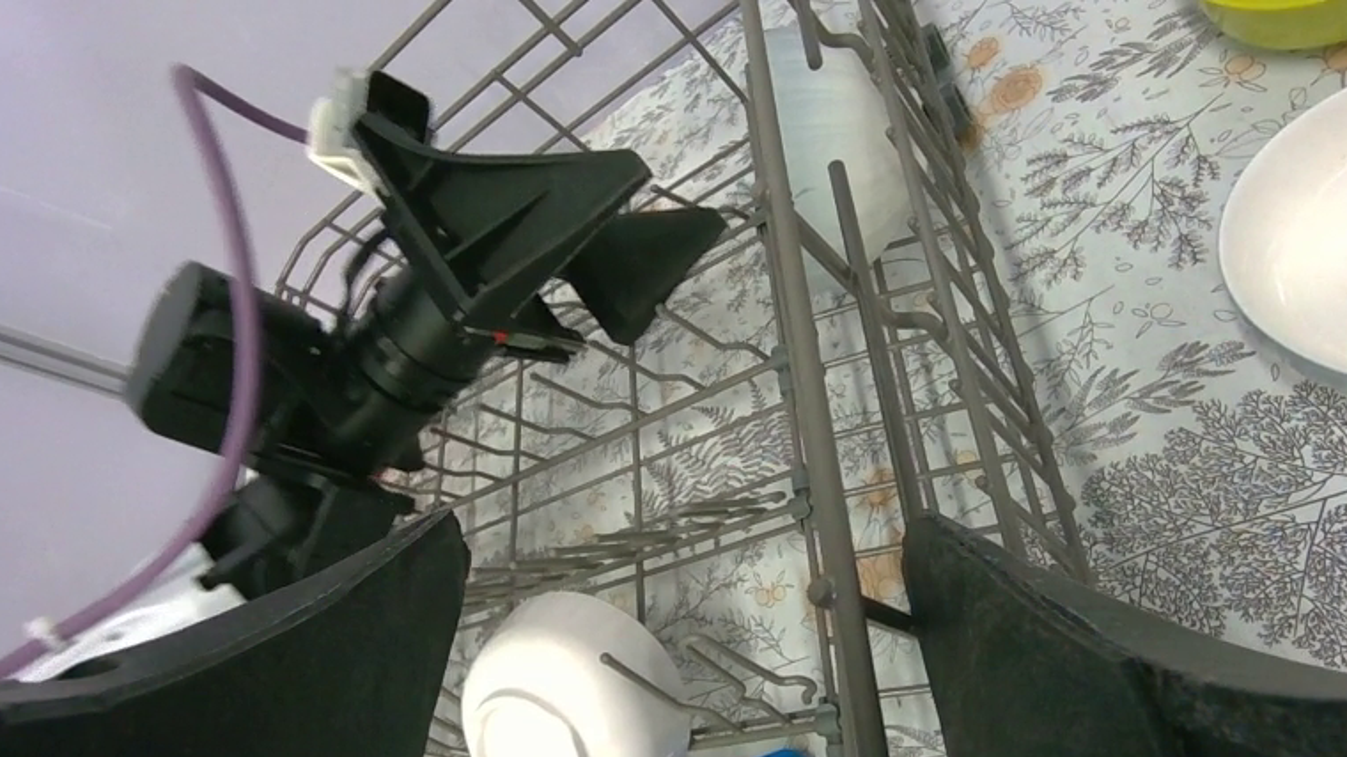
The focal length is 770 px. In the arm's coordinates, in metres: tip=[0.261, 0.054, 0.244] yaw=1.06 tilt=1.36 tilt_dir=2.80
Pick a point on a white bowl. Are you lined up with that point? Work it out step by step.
White bowl: pixel (1323, 252)
Going straight down, the gripper lands at: (1040, 662)
Error right in the image ≈ 0.134 m
Error up in the image ≈ 0.136 m
Image right, in the arm's axes = (cos(yaw), sin(yaw)) = (cos(1.06), sin(1.06)) = (0.489, 0.872)
Image up, in the arm's axes = (-sin(yaw), cos(yaw)) = (-0.872, 0.489)
Move = error right × image right + error up × image up = 0.134 × (0.489, 0.872) + 0.136 × (-0.872, 0.489) = (-0.053, 0.183) m
Goal = tip + move = (0.261, 0.054) + (-0.053, 0.183) = (0.208, 0.237) m
Distance to move = √((-0.053)² + 0.183²) = 0.191 m
Lined up (within 0.02 m)? 0.191 ≥ 0.02, so no
